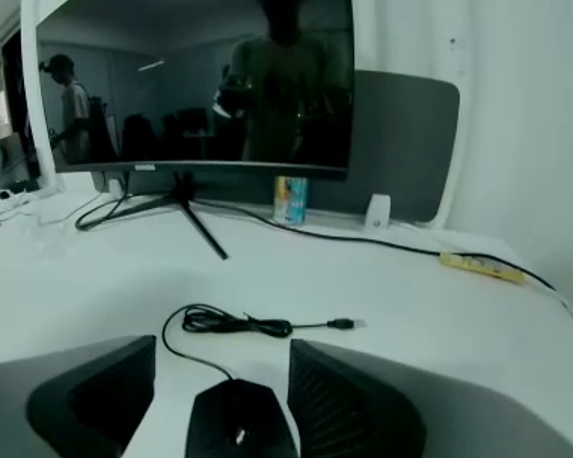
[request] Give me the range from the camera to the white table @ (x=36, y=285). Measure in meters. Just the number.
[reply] 0.182
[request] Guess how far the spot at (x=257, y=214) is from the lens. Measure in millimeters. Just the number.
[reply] 413
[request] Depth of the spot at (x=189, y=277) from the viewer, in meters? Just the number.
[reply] 0.252
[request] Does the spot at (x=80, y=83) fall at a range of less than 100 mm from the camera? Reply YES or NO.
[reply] NO
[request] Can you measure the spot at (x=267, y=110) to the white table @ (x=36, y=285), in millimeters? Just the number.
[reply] 388
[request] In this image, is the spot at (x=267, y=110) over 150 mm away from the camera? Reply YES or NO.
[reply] YES
